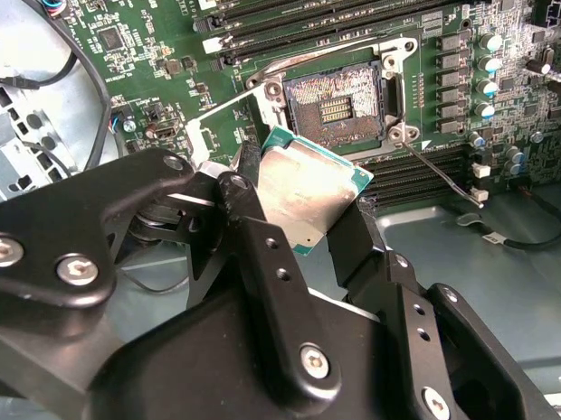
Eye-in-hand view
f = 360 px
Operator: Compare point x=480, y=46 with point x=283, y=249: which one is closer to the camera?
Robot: Point x=283, y=249
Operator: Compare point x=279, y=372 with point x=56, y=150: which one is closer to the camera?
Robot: Point x=279, y=372
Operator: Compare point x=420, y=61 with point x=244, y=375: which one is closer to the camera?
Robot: Point x=244, y=375
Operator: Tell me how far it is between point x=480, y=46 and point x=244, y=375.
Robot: Approximately 0.226 metres
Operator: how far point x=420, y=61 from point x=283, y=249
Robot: Approximately 0.177 metres
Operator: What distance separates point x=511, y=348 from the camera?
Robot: Approximately 0.178 metres
